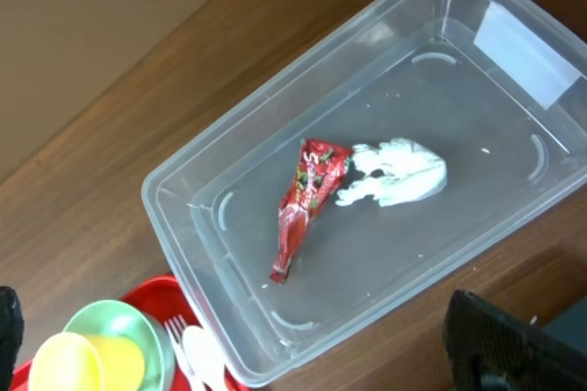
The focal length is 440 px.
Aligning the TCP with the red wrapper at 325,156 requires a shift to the right.
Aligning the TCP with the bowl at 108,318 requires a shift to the left.
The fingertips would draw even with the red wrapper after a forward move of 291mm.
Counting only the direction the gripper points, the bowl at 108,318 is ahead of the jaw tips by 238mm.
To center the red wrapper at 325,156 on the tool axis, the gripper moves 83mm right and 103mm down.
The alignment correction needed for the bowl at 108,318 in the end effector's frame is 119mm left and 248mm down.
